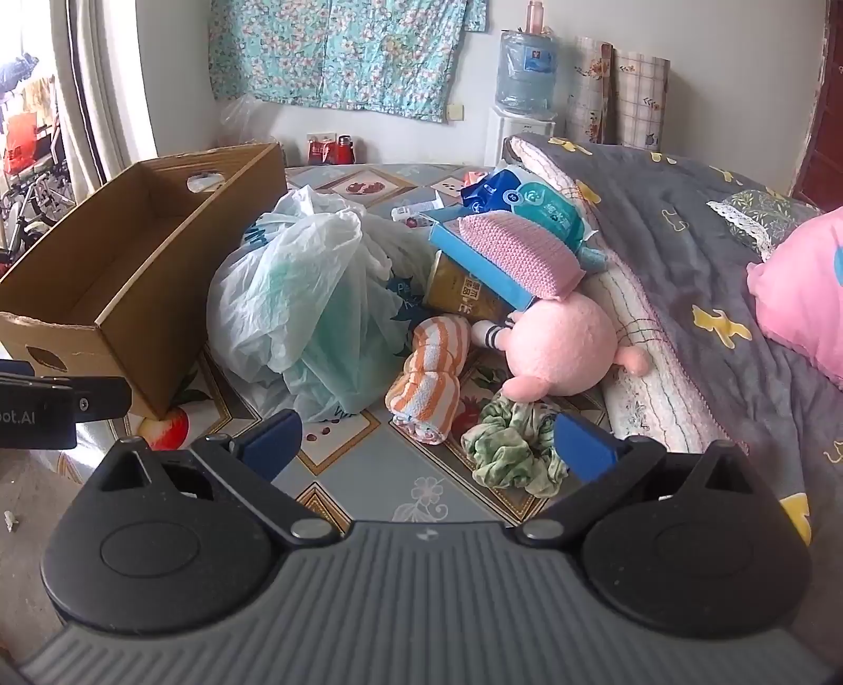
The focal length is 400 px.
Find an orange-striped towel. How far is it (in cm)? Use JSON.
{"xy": [422, 398], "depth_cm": 26.7}
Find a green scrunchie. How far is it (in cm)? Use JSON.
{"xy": [510, 450], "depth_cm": 24.2}
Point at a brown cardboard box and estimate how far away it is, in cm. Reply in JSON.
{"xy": [127, 243], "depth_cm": 48.2}
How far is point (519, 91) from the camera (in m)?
1.426
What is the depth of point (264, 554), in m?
0.048
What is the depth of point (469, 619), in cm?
3.8
